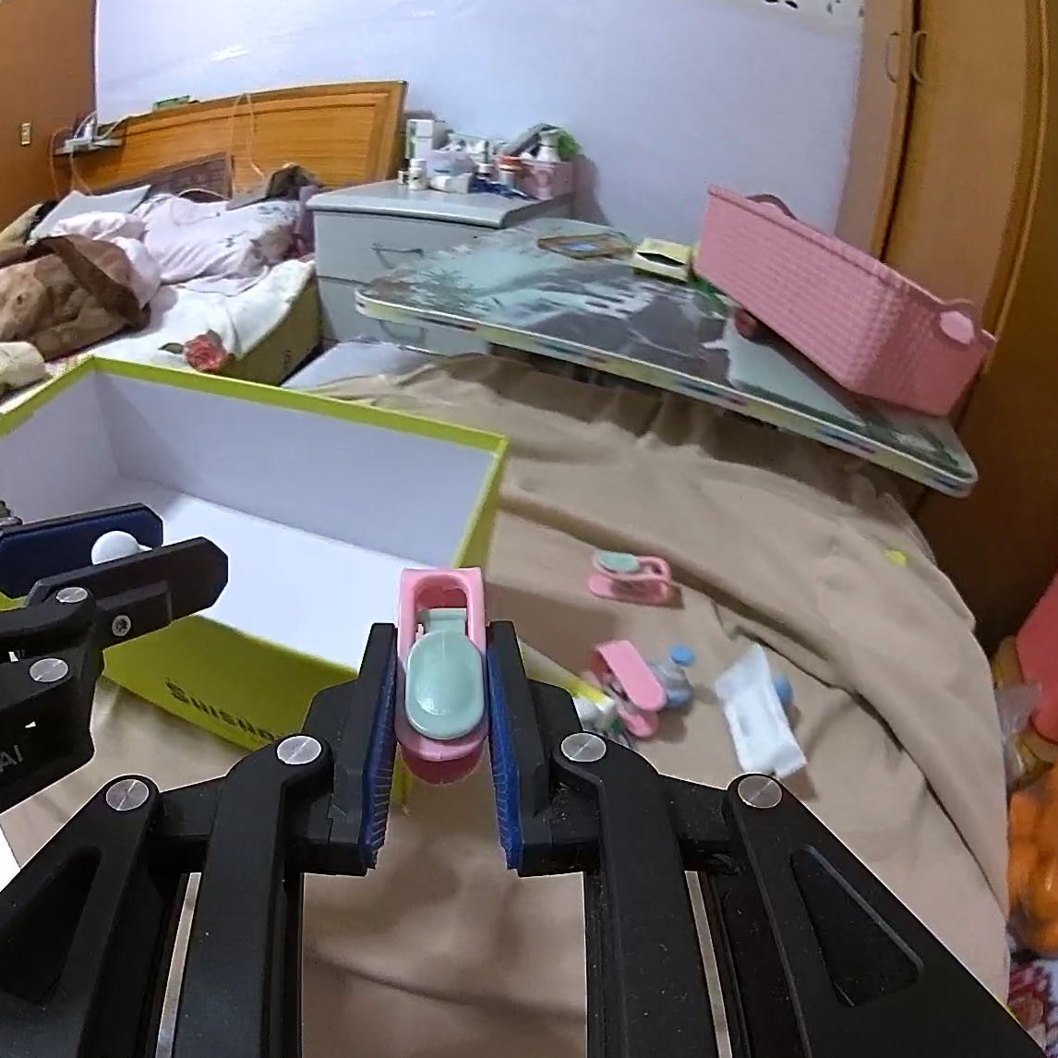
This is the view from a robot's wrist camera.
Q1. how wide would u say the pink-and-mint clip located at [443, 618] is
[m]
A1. 0.016

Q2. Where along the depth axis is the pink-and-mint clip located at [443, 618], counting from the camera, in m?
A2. 0.120

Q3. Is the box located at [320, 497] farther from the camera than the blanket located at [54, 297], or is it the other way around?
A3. blanket

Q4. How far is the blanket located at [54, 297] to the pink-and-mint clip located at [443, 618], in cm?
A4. 107.2

